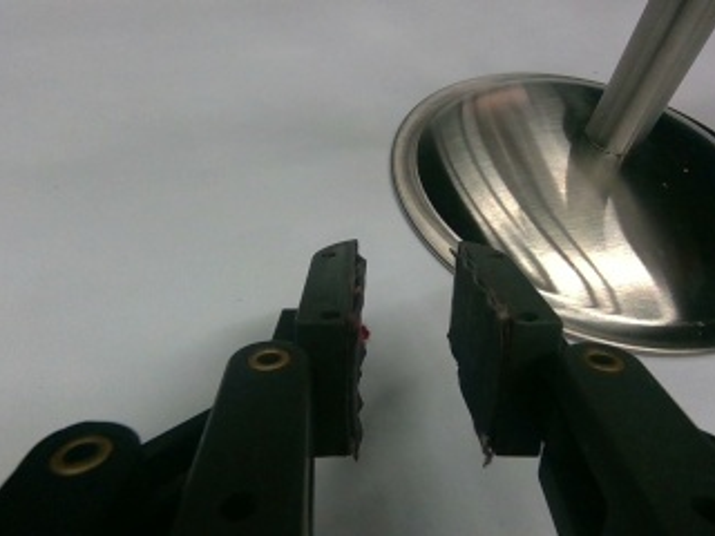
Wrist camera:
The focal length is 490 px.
Q1. Of the point at column 81, row 376 and the point at column 430, row 182, which lies nearer to the camera?
a) the point at column 430, row 182
b) the point at column 81, row 376
A1. b) the point at column 81, row 376

Q2. How much further away from here is the point at column 459, row 83 than the point at column 666, row 240?
a) 13.2 cm
b) 6.0 cm
A2. b) 6.0 cm

Q3. Is the point at column 351, row 101 less than 30 cm away from where the picture was taken?
a) Yes
b) No
A3. a) Yes

Q4. How far back from the lens is the point at column 682, row 152?
a) 11.5 cm
b) 18.3 cm
A4. b) 18.3 cm

Q5. i need the depth for the point at column 541, row 195
a) 10.4 cm
b) 16.5 cm
A5. b) 16.5 cm

